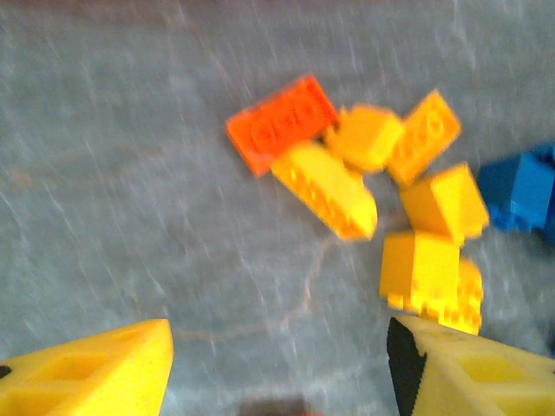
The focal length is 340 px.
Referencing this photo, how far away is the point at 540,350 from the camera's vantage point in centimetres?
25.1

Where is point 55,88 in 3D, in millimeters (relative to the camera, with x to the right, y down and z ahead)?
(-115, -63, 178)

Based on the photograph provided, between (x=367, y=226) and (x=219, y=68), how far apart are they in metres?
0.128

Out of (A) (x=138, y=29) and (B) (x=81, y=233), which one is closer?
(B) (x=81, y=233)

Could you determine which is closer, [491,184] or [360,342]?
[360,342]

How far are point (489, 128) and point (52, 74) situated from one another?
29.7 centimetres

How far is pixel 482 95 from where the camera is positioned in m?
0.265

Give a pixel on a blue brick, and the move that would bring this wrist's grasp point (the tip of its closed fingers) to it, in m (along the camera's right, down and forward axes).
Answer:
[521,191], offset (0.162, -0.046, 0.128)

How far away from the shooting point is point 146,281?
0.590 ft

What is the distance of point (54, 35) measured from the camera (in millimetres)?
181

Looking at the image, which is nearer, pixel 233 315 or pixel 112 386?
pixel 112 386

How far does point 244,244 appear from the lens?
19.7 cm

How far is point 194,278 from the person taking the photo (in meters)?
0.187

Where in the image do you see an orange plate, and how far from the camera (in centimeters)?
(282, 123), 20.3 centimeters

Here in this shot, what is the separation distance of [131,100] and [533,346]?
0.321 meters

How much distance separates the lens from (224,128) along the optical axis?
0.662ft

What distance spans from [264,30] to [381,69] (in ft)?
0.286

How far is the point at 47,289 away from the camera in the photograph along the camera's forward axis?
0.546 feet

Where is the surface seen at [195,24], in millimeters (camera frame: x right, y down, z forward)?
(-47, -111, 204)
